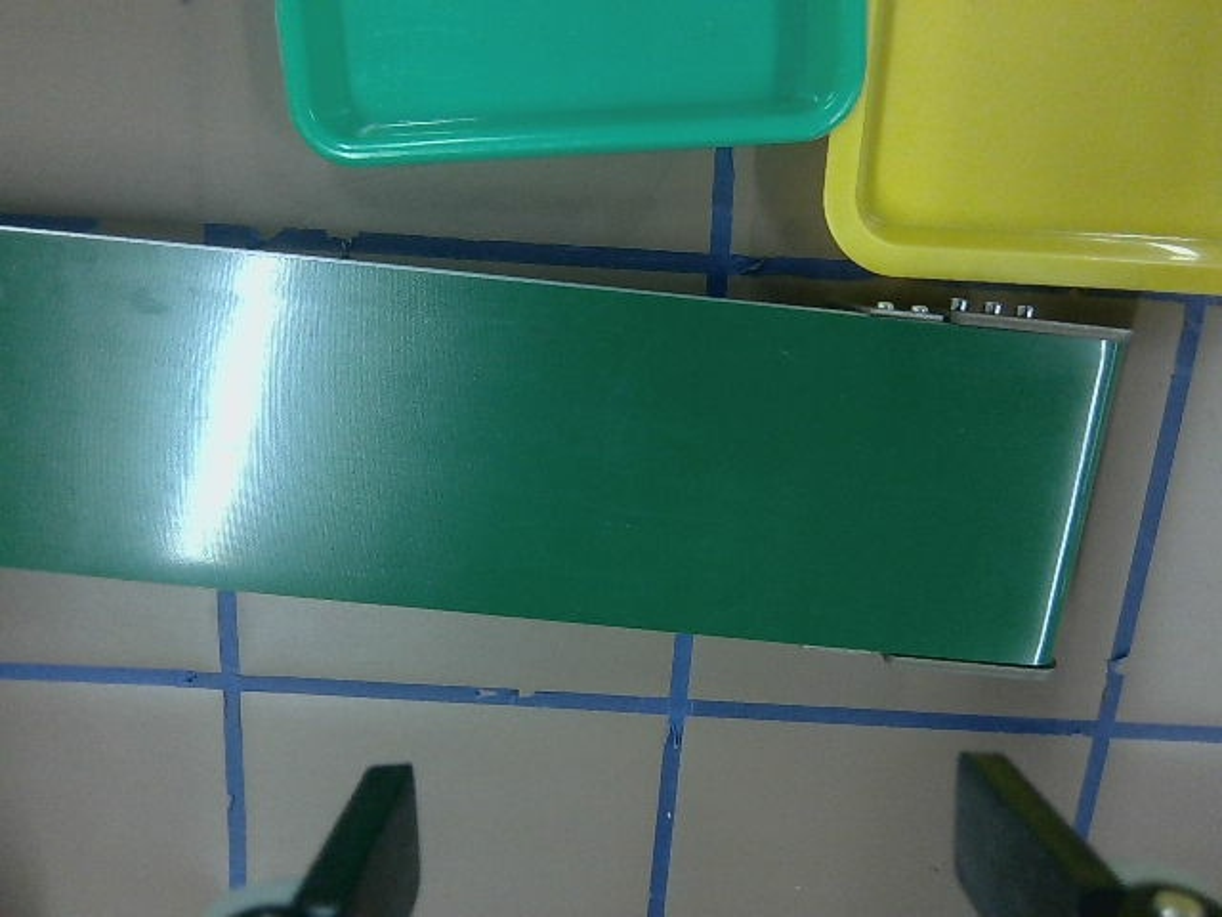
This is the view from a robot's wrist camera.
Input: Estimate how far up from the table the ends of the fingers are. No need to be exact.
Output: 30 centimetres
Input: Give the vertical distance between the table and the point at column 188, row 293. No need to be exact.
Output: 7 centimetres
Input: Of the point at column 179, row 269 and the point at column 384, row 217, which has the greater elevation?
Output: the point at column 179, row 269
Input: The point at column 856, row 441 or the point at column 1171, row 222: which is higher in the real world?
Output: the point at column 856, row 441
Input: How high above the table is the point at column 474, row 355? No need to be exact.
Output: 7 centimetres
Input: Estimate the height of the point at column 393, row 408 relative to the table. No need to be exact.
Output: 7 centimetres
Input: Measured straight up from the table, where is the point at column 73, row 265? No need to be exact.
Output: 7 centimetres
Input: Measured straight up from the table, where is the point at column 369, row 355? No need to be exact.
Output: 7 centimetres
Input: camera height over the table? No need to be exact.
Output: 44 centimetres
